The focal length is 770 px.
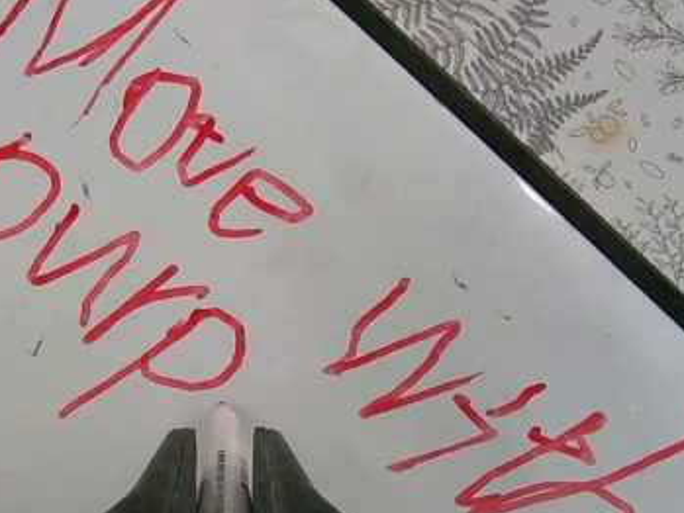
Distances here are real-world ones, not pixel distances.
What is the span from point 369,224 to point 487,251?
29 millimetres

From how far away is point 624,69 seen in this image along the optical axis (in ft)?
1.127

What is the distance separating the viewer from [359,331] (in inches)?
7.78

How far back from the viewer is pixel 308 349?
7.84 inches

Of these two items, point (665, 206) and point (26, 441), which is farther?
point (665, 206)

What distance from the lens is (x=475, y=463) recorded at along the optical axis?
0.195 meters

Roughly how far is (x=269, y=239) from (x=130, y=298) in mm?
42

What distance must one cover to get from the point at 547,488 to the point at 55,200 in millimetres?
149

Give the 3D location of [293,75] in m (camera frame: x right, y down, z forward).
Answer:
(-0.013, -0.044, 0.197)

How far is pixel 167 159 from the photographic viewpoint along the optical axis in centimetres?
20.1

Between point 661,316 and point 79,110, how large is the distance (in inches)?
6.06

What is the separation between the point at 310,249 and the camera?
198mm

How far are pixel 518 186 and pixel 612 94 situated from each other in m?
0.167

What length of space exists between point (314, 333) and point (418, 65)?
70mm

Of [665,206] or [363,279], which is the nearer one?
[363,279]

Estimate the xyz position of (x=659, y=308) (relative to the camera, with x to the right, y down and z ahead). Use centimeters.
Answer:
(7.3, 1.3, 19.0)

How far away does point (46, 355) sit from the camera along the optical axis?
20.9 cm

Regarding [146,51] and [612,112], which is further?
[612,112]

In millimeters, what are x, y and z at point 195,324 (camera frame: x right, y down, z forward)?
(-39, 18, 203)

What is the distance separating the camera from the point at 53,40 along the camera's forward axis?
20.3cm

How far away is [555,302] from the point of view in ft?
0.631
